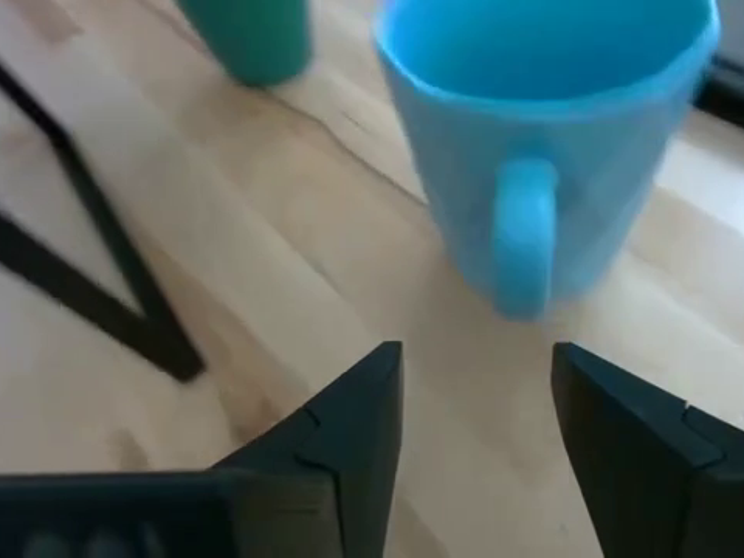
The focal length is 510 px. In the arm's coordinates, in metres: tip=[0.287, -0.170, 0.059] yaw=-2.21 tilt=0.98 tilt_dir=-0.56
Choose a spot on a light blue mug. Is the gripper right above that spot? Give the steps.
Light blue mug: at (543, 86)
Going straight down, the gripper lands at: (500, 453)
Error right in the image: about 0.025 m
Error up in the image: about 0.119 m
Image right, in the arm's axes = (cos(yaw), sin(yaw)) = (cos(-2.21), sin(-2.21)) = (-0.597, -0.803)
Image up, in the arm's axes = (-sin(yaw), cos(yaw)) = (0.803, -0.597)
Move = error right * image right + error up * image up = 0.025 * (-0.597, -0.803) + 0.119 * (0.803, -0.597) = (0.081, -0.091) m
Target = tip + move = (0.287, -0.170) + (0.081, -0.091) = (0.368, -0.261) m
Length of the move = sqrt(0.081^2 + (-0.091)^2) = 0.122 m
Lined up (within 0.02 m)? 0.122 >= 0.02, so no
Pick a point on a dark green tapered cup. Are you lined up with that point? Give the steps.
Dark green tapered cup: at (253, 31)
Going straight down, the gripper lands at: (500, 453)
Error right in the image: about -0.113 m
Error up in the image: about 0.204 m
Image right, in the arm's axes = (cos(yaw), sin(yaw)) = (cos(-2.21), sin(-2.21)) = (-0.597, -0.803)
Image up, in the arm's axes = (-sin(yaw), cos(yaw)) = (0.803, -0.597)
Move = error right * image right + error up * image up = -0.113 * (-0.597, -0.803) + 0.204 * (0.803, -0.597) = (0.231, -0.031) m
Target = tip + move = (0.287, -0.170) + (0.231, -0.031) = (0.518, -0.201) m
Length of the move = sqrt(0.231^2 + (-0.031)^2) = 0.233 m
Lined up (within 0.02 m)? 0.233 >= 0.02, so no
